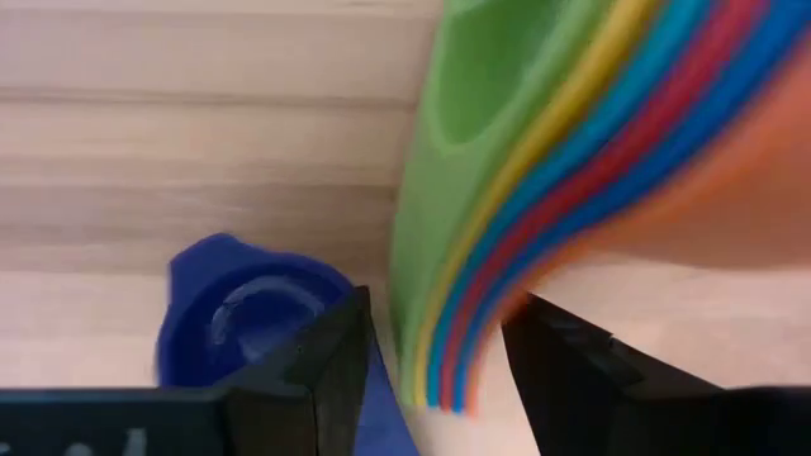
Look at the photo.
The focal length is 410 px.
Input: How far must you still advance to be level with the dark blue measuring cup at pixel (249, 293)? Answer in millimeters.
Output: 9 millimetres in the pointing direction.
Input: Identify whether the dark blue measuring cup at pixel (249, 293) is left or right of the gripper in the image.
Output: Left.
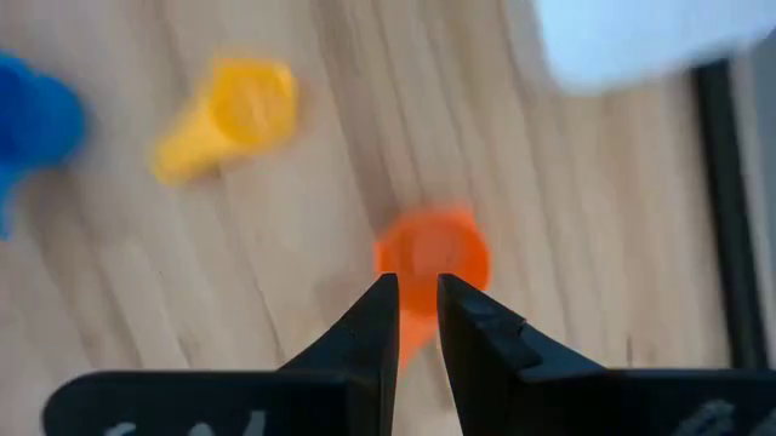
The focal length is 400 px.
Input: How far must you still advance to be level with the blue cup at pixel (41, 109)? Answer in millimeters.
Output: 215 millimetres in the pointing direction.
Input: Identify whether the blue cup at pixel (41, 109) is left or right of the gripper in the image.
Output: Left.
